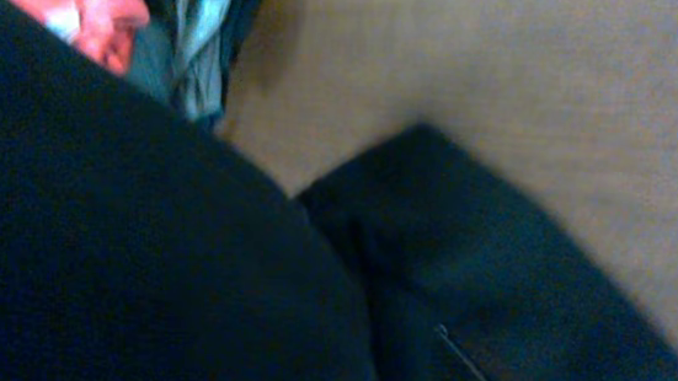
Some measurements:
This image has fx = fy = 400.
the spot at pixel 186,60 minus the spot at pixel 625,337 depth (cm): 13.2
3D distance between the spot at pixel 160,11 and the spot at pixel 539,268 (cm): 28.8
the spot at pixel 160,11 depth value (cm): 27.9
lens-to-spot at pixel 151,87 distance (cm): 25.9
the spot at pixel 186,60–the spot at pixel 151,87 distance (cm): 4.5
